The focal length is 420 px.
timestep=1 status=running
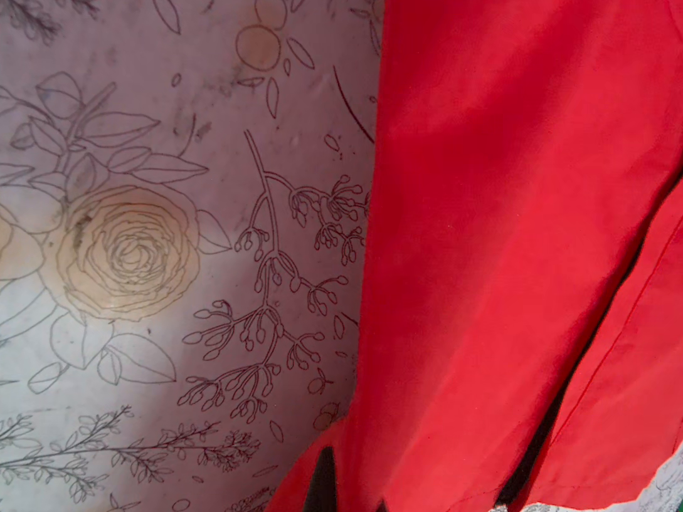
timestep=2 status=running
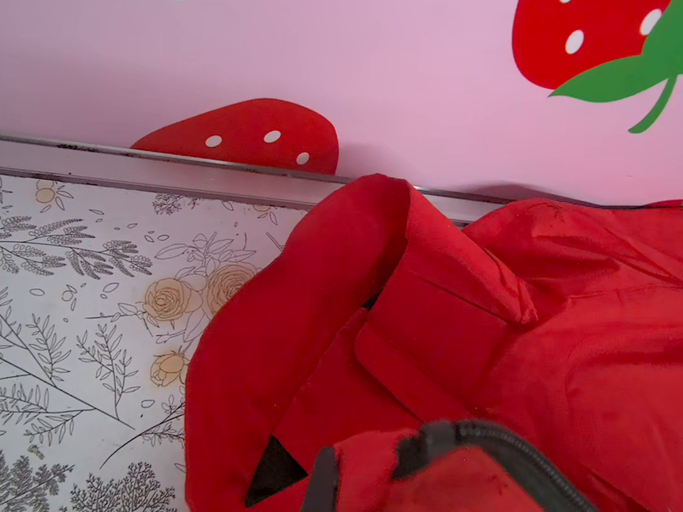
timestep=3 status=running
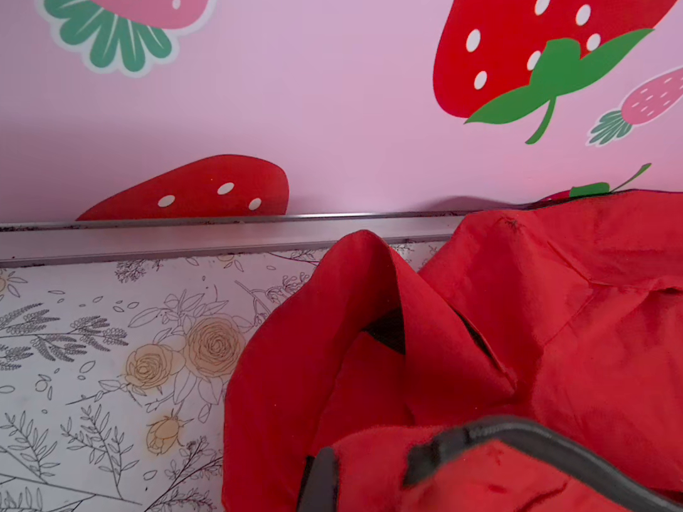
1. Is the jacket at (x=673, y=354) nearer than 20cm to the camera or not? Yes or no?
No.
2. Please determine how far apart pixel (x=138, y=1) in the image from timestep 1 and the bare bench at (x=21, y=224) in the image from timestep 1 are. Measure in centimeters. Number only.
5.9
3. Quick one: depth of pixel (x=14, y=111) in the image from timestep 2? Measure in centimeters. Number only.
27.1
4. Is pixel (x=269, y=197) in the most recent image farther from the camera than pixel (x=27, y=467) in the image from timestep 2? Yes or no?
Yes.
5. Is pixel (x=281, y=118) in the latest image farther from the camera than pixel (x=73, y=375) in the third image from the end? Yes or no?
Yes.
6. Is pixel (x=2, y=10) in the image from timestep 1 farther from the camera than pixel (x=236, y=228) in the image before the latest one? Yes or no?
No.
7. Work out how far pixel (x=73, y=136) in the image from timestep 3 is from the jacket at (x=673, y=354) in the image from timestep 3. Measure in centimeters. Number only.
47.9
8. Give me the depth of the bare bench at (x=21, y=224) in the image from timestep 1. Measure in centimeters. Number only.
10.6
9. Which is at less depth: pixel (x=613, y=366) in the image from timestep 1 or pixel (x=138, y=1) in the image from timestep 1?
pixel (x=138, y=1) in the image from timestep 1
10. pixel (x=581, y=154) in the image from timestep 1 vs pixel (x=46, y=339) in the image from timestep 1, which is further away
pixel (x=581, y=154) in the image from timestep 1
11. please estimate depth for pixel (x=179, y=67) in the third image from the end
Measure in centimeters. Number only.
10.7
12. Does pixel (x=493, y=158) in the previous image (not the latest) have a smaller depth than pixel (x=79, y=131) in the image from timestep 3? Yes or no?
No.
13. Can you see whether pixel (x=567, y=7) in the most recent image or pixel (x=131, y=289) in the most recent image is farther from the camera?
pixel (x=131, y=289) in the most recent image
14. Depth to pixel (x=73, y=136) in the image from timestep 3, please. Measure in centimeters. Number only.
23.9
